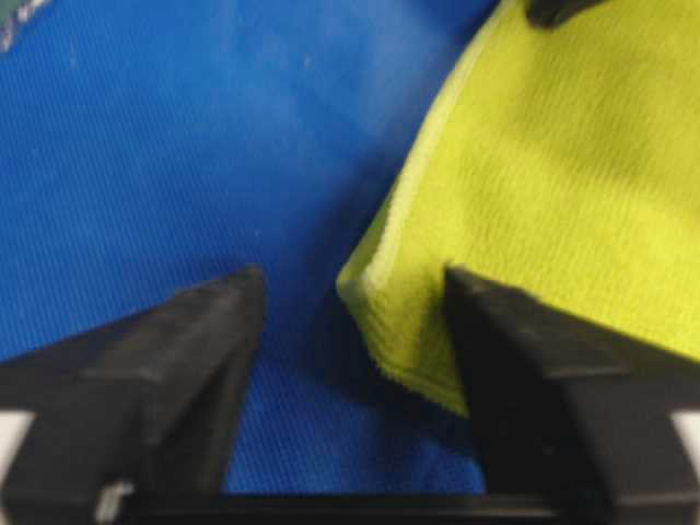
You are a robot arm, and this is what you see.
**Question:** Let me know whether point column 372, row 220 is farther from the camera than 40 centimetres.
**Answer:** No.

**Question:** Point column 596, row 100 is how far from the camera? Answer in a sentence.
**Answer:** The camera is separated from point column 596, row 100 by 19.1 centimetres.

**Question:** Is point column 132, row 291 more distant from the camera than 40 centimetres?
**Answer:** No.

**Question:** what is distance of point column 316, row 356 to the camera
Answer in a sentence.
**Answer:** The depth of point column 316, row 356 is 16.6 centimetres.

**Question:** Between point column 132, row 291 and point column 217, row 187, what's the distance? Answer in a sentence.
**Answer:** Taking depth into account, point column 132, row 291 and point column 217, row 187 are 3.4 centimetres apart.

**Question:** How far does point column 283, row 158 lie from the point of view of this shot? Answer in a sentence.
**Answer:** In this image, the depth of point column 283, row 158 is roughly 18.5 centimetres.

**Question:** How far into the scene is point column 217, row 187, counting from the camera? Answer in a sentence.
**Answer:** The camera's distance to point column 217, row 187 comes out to 18.1 centimetres.

